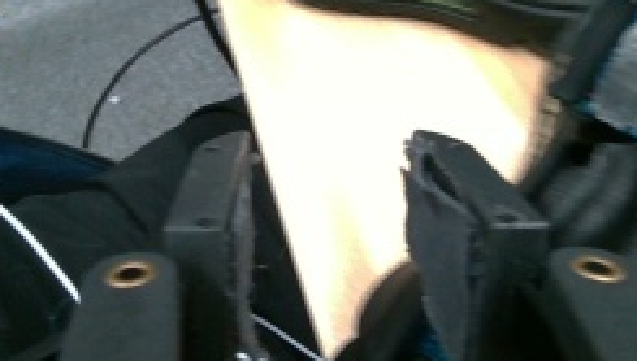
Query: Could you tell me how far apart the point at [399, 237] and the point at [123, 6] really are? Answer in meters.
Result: 1.323 meters
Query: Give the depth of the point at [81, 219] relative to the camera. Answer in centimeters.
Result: 27.1 centimeters
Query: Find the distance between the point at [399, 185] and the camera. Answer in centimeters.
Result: 18.2 centimeters
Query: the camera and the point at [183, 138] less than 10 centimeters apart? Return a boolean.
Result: false
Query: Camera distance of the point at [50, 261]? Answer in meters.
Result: 0.226 meters
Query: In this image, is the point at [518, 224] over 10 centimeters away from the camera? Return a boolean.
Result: false
